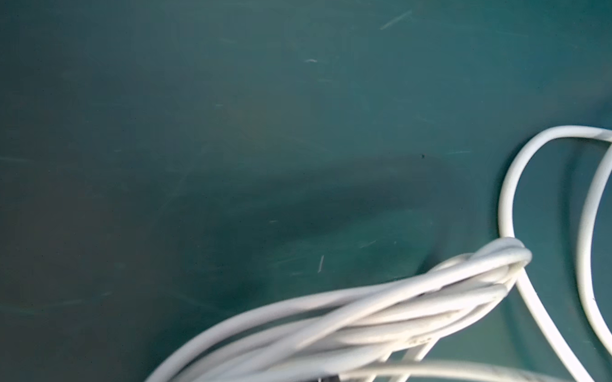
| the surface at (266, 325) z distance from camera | 12.4 cm |
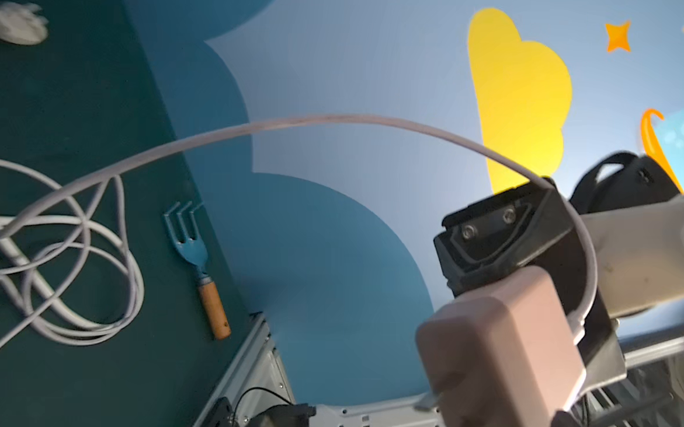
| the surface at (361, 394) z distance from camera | 82.1 cm |
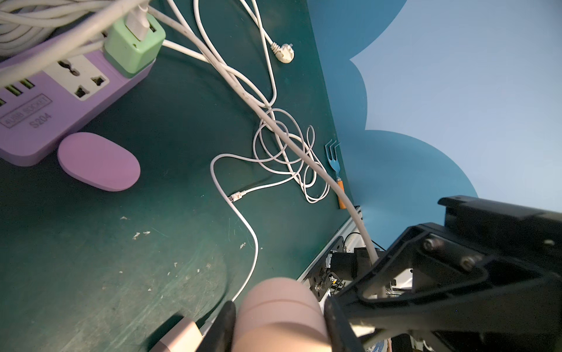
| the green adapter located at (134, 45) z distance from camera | 16.7 cm |
